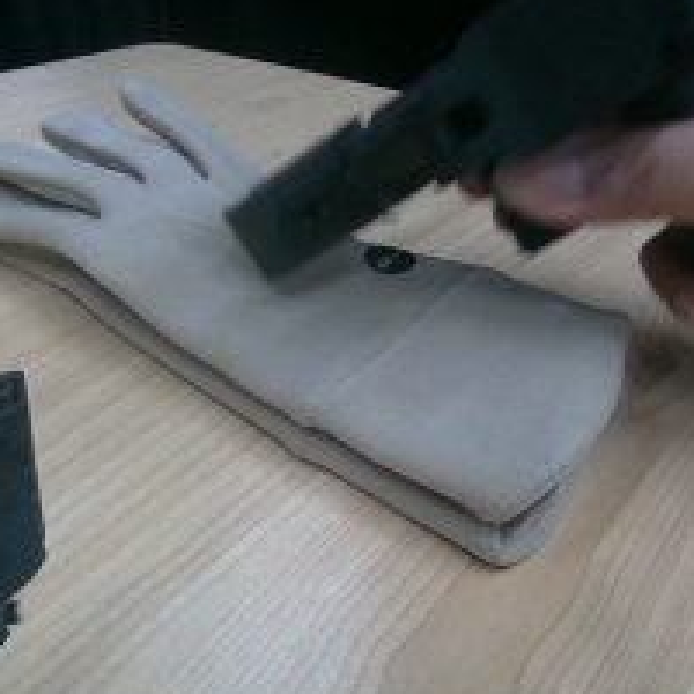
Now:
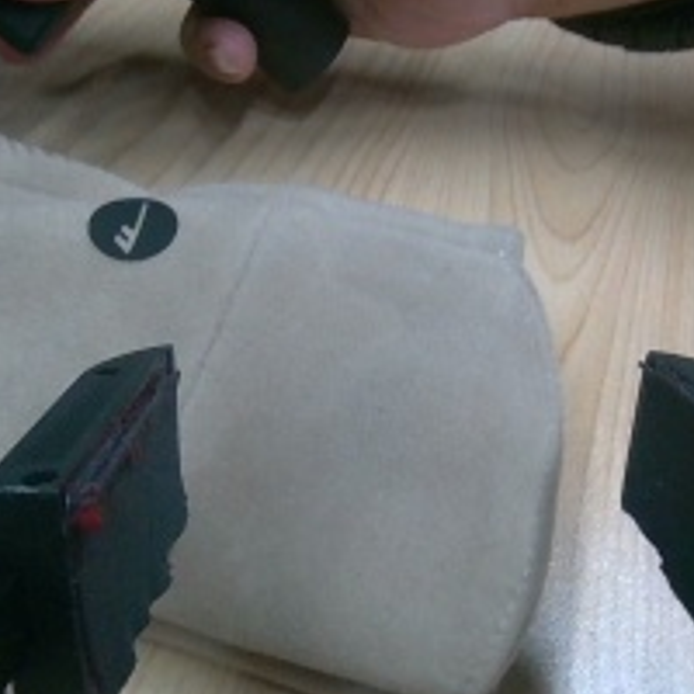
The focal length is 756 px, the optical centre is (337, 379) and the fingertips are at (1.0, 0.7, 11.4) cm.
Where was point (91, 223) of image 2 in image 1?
[367, 251]
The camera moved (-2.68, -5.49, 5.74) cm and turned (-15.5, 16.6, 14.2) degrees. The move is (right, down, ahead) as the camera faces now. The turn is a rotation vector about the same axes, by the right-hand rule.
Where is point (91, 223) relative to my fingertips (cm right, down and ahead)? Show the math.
Match in image 1: (367, 251)
Lens distortion: small
With the camera's turn undone = (367, 251) rotated by (15.5, -16.6, -14.2) degrees = (72, 41)
Parallax in y = 41 − 223 = -182 px
Pixels from centre = 41 − 379 = -338 px
Depth = (focal length × move down − pixels from centre × move ahead) ÷ parallax = (756 × (-5.49) − (-338) × 5.74) ÷ (-182) = (-4150.44 − (-1940.12)) ÷ (-182) = -2210.32 ÷ (-182) = 12.1 cm
Right of the camera = (x − centre x) × depth ÷ focal length = (91 − 337) × 12.1 ÷ 756 = -3.9 cm
Down from the camera = (y − centre y) × depth ÷ focal length = (223 − 379) × 12.1 ÷ 756 = -2.5 cm
From the fingertips = (right, down, depth) − fingertips = (-3.9, -2.5, 12.1) − (1.0, 0.7, 11.4) = (-4.9, -3.2, 0.7) cm
Would closing now pinch that exact spot? no
